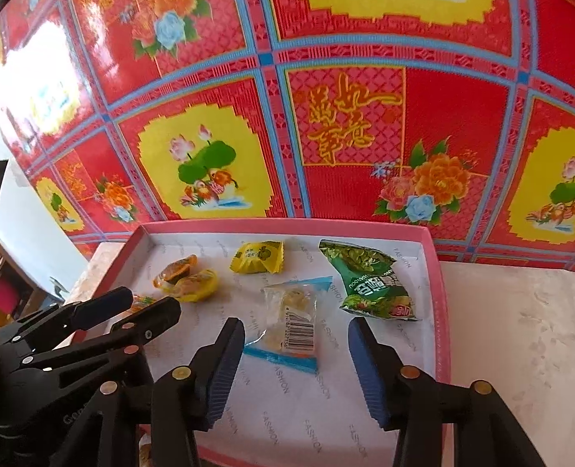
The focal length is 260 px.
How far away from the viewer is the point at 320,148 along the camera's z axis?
0.512ft

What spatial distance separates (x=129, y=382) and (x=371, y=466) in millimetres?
133

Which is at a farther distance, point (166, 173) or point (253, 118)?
point (166, 173)

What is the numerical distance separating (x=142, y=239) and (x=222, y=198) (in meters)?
0.12

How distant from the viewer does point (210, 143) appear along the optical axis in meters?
0.17

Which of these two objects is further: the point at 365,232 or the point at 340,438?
the point at 365,232

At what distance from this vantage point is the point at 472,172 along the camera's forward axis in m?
0.13

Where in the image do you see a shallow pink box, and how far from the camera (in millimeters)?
[443,311], 124 millimeters

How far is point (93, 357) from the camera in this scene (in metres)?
0.07

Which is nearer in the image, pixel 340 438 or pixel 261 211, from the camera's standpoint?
pixel 340 438

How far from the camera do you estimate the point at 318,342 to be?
6.19 inches

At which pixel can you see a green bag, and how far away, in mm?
(368, 282), 149 mm

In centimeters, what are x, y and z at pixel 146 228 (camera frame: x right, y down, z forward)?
(-15.3, -0.8, 25.0)

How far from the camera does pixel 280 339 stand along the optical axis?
0.487ft

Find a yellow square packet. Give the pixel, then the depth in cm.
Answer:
(258, 257), 19.9 cm

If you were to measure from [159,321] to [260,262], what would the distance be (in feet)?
0.30

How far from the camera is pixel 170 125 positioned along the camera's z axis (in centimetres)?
16.3

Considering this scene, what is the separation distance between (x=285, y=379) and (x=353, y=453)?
0.07m

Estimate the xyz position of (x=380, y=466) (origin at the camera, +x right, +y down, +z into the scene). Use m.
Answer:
(0.051, 0.129, 0.091)

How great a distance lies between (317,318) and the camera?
17.0 centimetres
